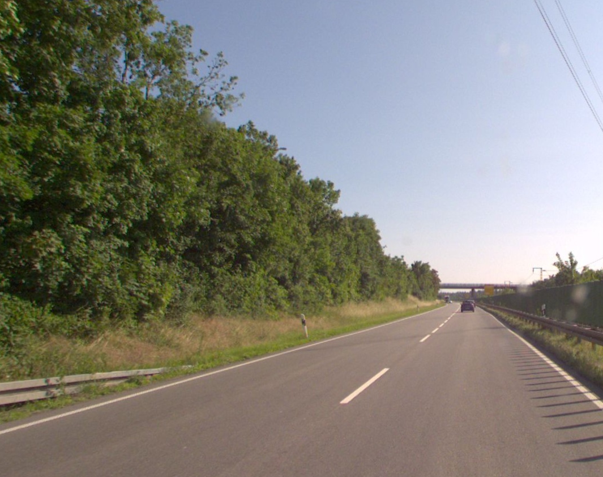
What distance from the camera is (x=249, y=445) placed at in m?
6.09

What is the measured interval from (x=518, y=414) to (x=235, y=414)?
3857 millimetres

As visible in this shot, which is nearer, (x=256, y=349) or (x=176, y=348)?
(x=176, y=348)

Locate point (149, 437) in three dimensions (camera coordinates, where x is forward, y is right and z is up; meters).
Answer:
(6.92, -1.65, -2.27)

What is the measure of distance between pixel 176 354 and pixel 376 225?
50590 millimetres

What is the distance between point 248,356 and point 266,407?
8.24m

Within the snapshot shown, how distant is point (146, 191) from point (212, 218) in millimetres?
4821

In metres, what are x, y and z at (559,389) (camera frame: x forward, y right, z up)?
(8.08, 4.15, -2.41)

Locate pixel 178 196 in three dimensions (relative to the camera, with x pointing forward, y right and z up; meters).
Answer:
(19.78, -3.58, 1.25)

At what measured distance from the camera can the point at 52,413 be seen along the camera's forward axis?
8.98m

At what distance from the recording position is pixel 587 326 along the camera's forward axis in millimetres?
13489

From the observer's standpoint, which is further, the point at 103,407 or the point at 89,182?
the point at 89,182

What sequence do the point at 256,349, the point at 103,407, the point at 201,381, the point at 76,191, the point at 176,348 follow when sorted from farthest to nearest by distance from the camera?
the point at 256,349
the point at 176,348
the point at 76,191
the point at 201,381
the point at 103,407

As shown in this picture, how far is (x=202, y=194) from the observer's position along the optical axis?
20451mm

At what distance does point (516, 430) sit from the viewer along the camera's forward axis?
570 centimetres

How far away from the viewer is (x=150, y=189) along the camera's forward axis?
18341mm

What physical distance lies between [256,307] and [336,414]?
20.6 metres

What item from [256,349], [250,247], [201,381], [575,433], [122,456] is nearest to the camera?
[575,433]

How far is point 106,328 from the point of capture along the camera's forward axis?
16.4 metres

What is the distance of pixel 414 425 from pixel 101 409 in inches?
198

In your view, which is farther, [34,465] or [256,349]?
[256,349]

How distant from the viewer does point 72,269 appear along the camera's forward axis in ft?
53.2

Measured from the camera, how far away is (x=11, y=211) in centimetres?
1556
